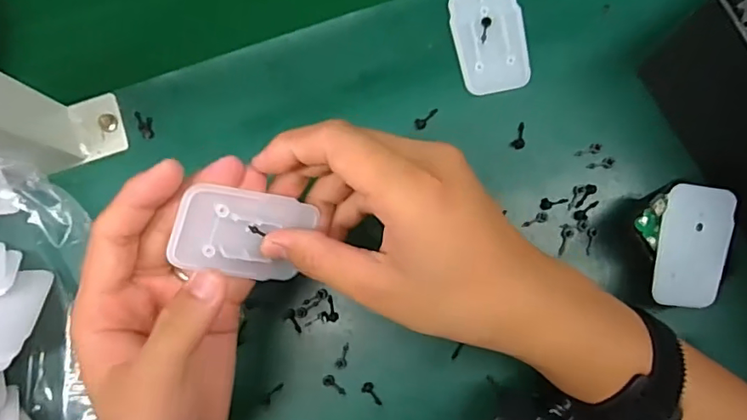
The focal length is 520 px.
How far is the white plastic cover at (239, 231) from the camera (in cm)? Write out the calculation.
Edge pixels: (179, 204), (317, 226)
Real size ~ 6.6 cm
Size in pixels = sqrt((317 - 179)**2 + (226 - 204)**2) = 140 px
Depth = focal length * real size / size in pixels = 520 * 6.6 / 140 = 24.5 cm
